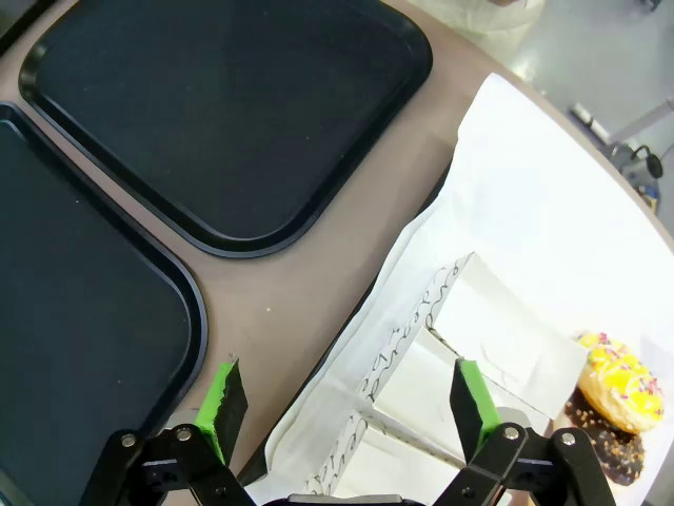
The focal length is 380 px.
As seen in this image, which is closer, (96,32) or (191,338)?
(191,338)

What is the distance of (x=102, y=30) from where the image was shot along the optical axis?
27.2 cm

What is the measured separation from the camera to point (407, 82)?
290 millimetres

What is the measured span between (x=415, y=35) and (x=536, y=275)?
0.230m

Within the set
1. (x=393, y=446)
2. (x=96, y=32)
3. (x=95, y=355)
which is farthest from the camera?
(x=96, y=32)

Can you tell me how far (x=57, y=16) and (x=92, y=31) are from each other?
77 mm

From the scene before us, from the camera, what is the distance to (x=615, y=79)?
1.168m

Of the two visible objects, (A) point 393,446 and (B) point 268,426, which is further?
(B) point 268,426

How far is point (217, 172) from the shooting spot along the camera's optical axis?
258 millimetres

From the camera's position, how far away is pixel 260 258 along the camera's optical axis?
0.253 metres

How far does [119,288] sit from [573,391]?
0.322 metres

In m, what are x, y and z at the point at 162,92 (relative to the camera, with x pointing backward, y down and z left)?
(-0.266, -0.136, 0.142)

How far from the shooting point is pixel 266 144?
10.49 inches

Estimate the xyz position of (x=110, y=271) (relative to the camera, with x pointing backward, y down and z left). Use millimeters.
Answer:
(-237, 8, 161)

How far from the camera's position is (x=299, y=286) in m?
0.252

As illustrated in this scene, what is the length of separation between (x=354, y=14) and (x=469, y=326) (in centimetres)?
28.6

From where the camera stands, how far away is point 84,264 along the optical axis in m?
0.236

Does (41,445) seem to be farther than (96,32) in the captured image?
No

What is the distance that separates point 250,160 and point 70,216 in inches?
5.84

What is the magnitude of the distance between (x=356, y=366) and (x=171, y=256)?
0.470ft

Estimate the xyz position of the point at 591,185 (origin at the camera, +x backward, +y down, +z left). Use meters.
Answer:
(-0.257, -0.061, -0.205)

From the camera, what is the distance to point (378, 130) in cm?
27.8

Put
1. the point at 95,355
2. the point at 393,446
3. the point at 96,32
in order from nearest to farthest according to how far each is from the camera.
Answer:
the point at 393,446
the point at 95,355
the point at 96,32
